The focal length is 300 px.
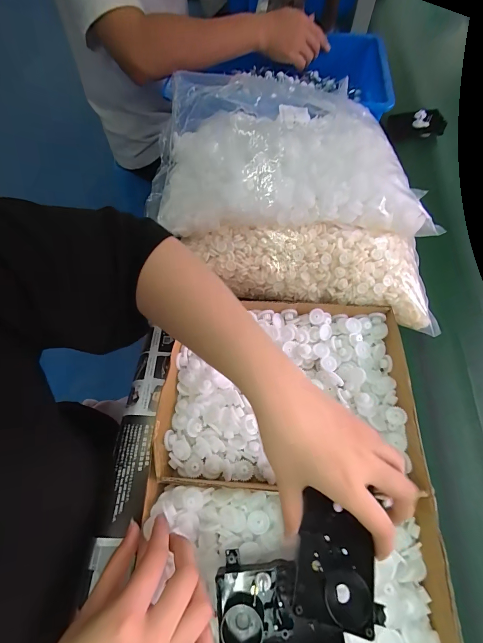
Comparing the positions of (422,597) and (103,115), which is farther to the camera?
(103,115)

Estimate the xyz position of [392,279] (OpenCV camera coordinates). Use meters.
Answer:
(0.178, -0.050, 0.354)

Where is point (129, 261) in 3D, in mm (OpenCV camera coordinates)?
(-104, -56, 278)

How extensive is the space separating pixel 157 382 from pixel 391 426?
27.6cm

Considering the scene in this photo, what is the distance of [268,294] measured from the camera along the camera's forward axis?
39.1 centimetres

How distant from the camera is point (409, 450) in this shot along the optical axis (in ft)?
1.002

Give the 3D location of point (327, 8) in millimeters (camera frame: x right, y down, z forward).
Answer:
(178, -652, 625)

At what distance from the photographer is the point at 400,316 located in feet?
1.230

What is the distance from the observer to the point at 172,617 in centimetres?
21.1

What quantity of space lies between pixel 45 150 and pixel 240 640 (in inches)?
48.75

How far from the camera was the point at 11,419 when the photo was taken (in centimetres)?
33.6

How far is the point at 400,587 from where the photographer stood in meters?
0.263

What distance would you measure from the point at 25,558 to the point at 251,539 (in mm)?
254

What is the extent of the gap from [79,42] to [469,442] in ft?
2.795

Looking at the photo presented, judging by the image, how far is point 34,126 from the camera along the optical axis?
89.1cm

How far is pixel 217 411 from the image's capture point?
12.87 inches

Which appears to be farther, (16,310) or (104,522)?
(104,522)

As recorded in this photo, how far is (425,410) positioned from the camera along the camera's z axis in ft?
1.279

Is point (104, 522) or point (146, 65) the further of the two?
point (146, 65)

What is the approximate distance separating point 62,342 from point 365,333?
35.4 centimetres

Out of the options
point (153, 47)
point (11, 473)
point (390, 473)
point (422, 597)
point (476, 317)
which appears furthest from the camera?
point (153, 47)

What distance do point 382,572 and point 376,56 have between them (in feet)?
2.764

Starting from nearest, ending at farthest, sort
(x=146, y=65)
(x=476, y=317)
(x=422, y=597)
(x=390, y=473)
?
1. (x=390, y=473)
2. (x=422, y=597)
3. (x=476, y=317)
4. (x=146, y=65)
